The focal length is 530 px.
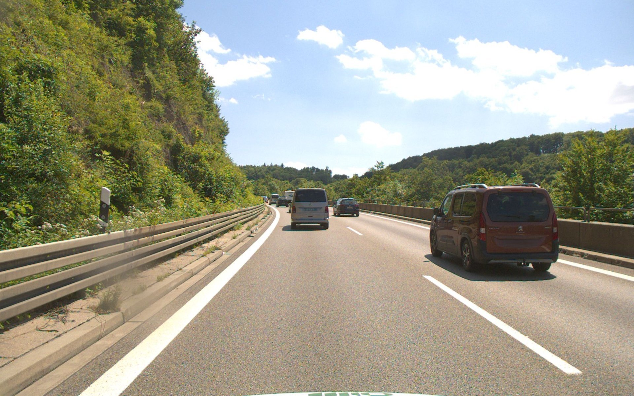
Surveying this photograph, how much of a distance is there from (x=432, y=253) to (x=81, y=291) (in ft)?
33.6

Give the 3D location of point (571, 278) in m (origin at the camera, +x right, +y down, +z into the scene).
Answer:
(4.86, 1.56, 10.38)

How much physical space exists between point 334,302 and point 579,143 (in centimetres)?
2481

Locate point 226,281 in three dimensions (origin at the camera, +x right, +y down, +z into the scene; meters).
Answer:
(-1.76, 1.53, 9.80)

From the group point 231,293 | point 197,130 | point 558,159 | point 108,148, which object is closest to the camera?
point 231,293

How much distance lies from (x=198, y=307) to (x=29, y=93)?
6.54m

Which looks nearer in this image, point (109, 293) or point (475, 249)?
point (109, 293)

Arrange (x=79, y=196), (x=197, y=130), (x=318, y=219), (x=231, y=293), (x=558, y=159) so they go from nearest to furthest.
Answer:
(x=231, y=293) < (x=79, y=196) < (x=318, y=219) < (x=558, y=159) < (x=197, y=130)

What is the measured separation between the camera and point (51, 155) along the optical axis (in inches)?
425

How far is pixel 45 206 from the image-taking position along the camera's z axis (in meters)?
9.87

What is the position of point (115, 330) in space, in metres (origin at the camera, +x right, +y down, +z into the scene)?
(-2.40, 1.50, 6.20)

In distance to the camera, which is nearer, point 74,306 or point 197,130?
point 74,306

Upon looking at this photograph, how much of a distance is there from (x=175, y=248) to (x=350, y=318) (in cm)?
612

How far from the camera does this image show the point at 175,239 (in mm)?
11898

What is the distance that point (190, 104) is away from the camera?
44.0 metres

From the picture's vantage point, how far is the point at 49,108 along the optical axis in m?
11.4

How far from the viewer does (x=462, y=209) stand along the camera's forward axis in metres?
12.2

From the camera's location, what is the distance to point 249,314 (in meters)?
7.06

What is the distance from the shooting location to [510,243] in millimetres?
10284

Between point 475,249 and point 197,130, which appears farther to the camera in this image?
point 197,130

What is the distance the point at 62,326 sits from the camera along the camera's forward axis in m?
5.73

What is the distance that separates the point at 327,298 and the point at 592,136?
24455mm

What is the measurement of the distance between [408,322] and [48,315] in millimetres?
4292
